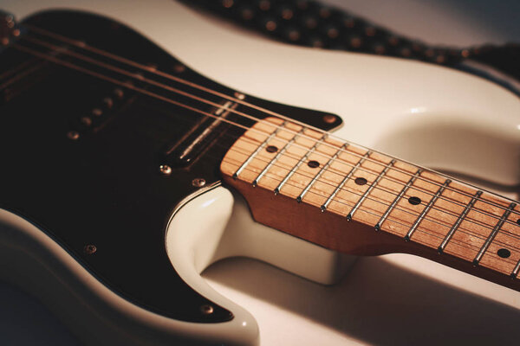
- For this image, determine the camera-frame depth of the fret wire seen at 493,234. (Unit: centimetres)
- It's roughly 40.5 centimetres from the lens.
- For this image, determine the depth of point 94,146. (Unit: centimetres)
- It's roughly 47.9 centimetres from the lens.
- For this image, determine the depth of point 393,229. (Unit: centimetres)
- It's roughly 41.2 centimetres from the lens.
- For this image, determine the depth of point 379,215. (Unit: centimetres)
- It's roughly 41.9 centimetres from the lens.
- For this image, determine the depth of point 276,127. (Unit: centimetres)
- It's roughly 48.2 centimetres from the lens.
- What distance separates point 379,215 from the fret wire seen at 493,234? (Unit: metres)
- I get 0.058 metres.
